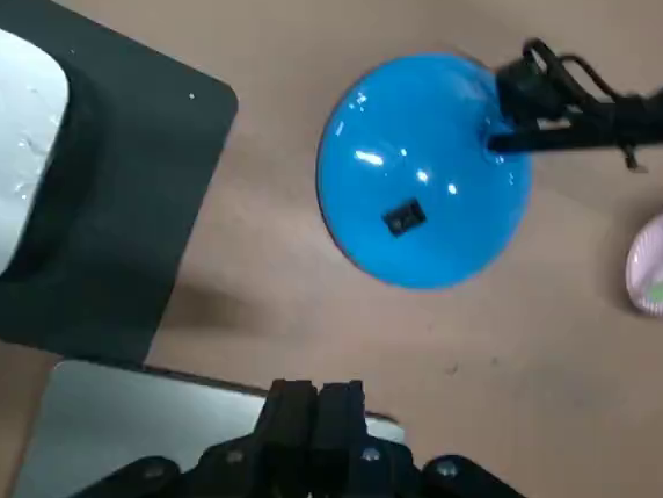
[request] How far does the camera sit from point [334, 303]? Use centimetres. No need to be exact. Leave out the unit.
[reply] 27
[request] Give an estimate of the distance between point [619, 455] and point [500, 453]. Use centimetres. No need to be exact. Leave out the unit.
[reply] 12
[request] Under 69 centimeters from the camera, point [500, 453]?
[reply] Yes
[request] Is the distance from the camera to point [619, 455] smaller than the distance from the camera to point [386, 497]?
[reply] No
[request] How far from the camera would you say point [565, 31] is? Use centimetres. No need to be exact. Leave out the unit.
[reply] 28
